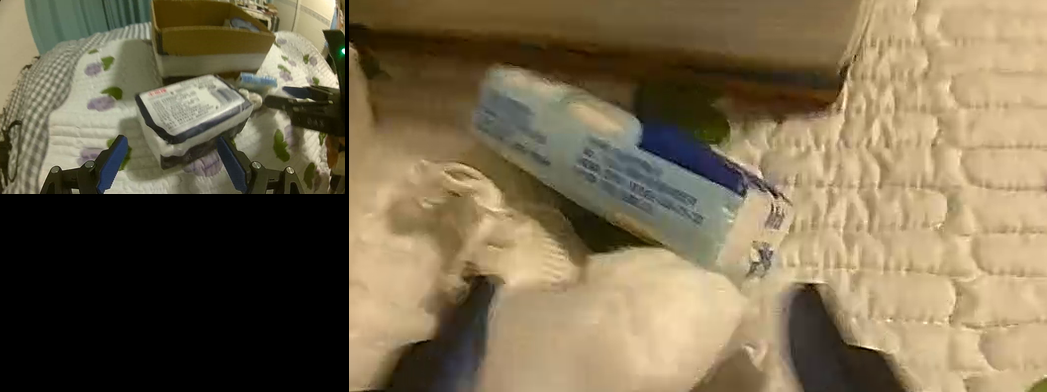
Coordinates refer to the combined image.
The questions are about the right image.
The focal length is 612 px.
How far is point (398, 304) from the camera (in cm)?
15.4
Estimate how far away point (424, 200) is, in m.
0.175
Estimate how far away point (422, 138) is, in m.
0.194
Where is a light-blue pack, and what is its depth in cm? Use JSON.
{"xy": [638, 182], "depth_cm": 13.1}
